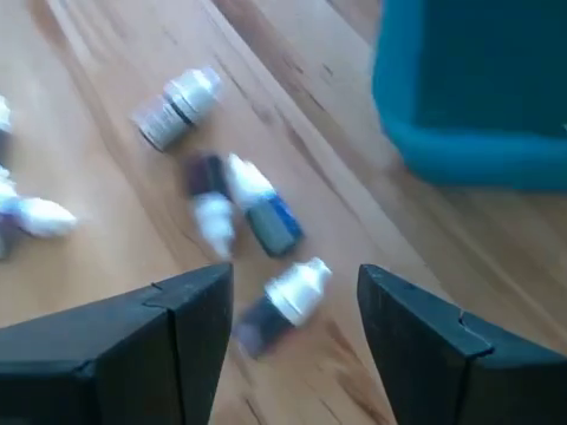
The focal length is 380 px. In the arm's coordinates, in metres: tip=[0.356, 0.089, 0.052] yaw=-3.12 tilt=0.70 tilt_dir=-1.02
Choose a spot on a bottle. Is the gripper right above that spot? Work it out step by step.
Bottle: pixel (279, 313)
Spot straight below the gripper: (345, 286)
Offset right in the image ≈ -0.024 m
Offset up in the image ≈ -0.010 m
Image right, in the arm's axes = (cos(yaw), sin(yaw)) = (cos(-3.12), sin(-3.12)) = (-1.000, -0.022)
Image up, in the arm's axes = (-sin(yaw), cos(yaw)) = (0.022, -1.000)
Move = offset right · image right + offset up · image up = -0.024 · (-1.000, -0.022) + (-0.010) · (0.022, -1.000) = (0.024, 0.011) m
Goal = tip + move = (0.356, 0.089) + (0.024, 0.011) = (0.380, 0.100) m
Distance to move = √(0.024² + 0.011²) = 0.026 m
Lined up (within 0.02 m)? 0.026 ≥ 0.02, so no
